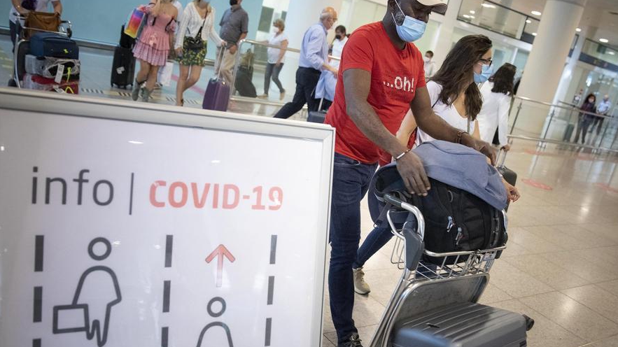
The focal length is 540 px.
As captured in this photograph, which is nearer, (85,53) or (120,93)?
(120,93)

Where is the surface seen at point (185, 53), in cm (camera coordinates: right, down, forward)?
(-168, -163, 745)

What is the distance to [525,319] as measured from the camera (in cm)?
241

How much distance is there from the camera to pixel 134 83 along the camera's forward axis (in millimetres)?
8342

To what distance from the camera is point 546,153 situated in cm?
1462

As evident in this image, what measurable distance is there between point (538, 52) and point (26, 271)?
15019 mm

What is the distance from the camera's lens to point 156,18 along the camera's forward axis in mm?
7235

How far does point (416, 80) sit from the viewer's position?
2571mm

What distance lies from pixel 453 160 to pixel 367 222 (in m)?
3.09

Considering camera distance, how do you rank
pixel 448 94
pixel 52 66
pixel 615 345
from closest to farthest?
pixel 448 94 → pixel 615 345 → pixel 52 66

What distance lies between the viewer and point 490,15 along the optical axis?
2298cm

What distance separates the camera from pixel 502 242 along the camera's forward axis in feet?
7.66

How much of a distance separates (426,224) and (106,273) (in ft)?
4.13

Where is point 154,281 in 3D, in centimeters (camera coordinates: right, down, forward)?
(-38, 27, 133)

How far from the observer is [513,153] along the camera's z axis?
12.9 meters

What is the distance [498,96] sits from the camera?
16.8 feet

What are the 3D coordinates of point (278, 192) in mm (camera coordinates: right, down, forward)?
(-86, 52, 1510)

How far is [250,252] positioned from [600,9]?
21502 mm

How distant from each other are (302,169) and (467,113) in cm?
205

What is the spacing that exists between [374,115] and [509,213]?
5.45m

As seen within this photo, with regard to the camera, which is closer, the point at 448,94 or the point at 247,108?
the point at 448,94

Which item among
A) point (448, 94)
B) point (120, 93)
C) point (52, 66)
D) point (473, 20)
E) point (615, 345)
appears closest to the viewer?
point (448, 94)

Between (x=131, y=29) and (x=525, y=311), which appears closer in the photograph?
(x=525, y=311)
